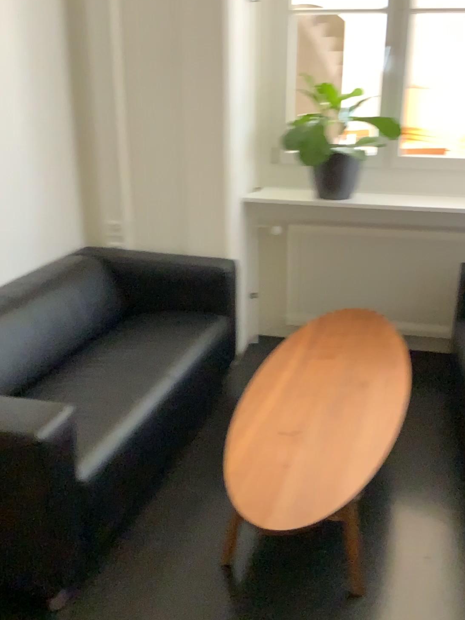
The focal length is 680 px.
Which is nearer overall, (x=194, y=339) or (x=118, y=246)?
(x=194, y=339)

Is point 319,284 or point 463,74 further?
point 319,284

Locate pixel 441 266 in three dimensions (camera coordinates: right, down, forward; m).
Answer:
(1.11, -0.24, 3.60)

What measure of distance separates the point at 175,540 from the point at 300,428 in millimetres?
581

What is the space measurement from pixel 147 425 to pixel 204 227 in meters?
1.44

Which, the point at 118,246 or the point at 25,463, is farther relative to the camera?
the point at 118,246

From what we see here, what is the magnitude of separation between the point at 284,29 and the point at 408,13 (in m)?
0.65

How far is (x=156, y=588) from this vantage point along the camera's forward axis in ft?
7.12

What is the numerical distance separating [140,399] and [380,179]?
1.94 meters

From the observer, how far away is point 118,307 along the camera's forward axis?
3340 millimetres

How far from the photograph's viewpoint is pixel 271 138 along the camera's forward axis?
3.78m

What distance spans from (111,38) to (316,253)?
153cm

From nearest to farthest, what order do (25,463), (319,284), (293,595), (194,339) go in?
(25,463)
(293,595)
(194,339)
(319,284)

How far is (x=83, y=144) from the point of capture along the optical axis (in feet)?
11.5

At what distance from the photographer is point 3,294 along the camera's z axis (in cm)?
284

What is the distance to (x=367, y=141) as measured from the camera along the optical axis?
11.4 ft

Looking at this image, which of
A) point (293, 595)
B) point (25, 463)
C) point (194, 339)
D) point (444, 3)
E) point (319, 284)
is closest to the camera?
point (25, 463)

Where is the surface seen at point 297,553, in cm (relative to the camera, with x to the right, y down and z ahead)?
(22, 82, 232)

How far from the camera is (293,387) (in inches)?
102

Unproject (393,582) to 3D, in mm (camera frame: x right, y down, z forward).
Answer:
(511, 865, 2176)

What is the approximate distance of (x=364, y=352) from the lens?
291 centimetres

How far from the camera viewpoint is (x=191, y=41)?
3.24 m

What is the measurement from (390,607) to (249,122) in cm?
240
